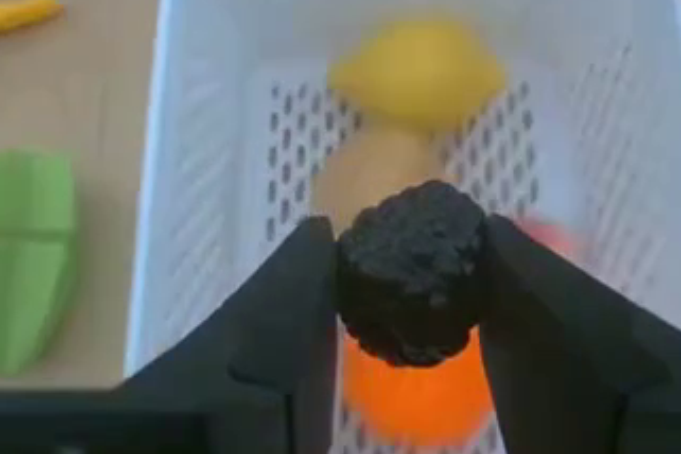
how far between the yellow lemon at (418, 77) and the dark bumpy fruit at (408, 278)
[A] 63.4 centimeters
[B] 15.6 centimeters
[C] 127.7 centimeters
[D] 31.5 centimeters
B

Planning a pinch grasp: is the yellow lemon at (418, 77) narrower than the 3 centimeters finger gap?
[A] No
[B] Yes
A

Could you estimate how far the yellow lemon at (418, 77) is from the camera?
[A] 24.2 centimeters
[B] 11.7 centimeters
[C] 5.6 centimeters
A

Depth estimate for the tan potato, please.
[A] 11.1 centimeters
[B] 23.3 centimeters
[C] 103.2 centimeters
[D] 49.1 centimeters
B

